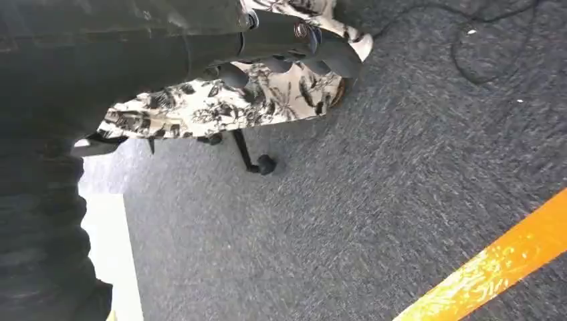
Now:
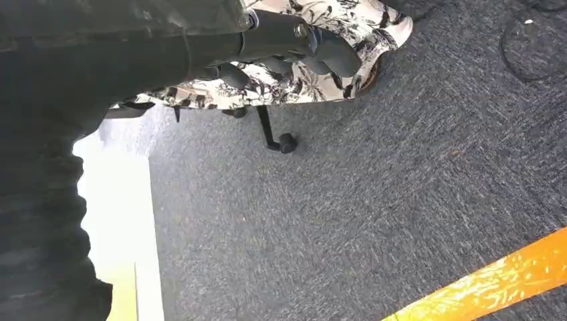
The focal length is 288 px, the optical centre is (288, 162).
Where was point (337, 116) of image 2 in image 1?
[312, 133]
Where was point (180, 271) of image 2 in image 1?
[165, 312]
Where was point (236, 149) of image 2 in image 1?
[214, 176]
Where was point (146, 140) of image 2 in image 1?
[119, 178]
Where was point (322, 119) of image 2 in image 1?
[297, 137]
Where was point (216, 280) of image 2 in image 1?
[206, 316]
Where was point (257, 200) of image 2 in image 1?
[241, 225]
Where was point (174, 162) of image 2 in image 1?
[151, 197]
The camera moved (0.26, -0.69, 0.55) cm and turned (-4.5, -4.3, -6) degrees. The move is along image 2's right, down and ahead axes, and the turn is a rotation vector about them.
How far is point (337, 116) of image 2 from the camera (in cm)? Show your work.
Match in image 1: (312, 133)
Lens distortion: small
Without the rotation = (312, 133) rotated by (4.5, 4.3, 6) degrees = (338, 113)
Shift in y = 113 - 116 = -3 px, too small to triangulate
Depth by eye ≈ 64.6 cm
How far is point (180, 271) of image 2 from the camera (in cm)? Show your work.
Match in image 1: (165, 312)
Lens distortion: small
Without the rotation = (165, 312) rotated by (4.5, 4.3, 6) degrees = (181, 269)
Shift in y = 269 - 271 = -2 px, too small to triangulate
Depth by eye ≈ 125.0 cm
